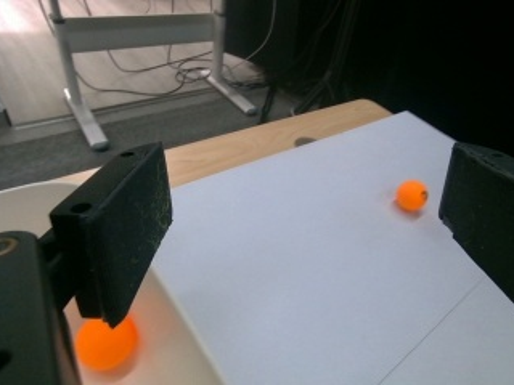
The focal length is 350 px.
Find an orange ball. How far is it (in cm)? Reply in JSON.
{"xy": [413, 191], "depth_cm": 44.5}
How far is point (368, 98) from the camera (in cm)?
164.1
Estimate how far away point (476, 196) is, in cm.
8.9
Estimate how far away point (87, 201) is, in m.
0.07
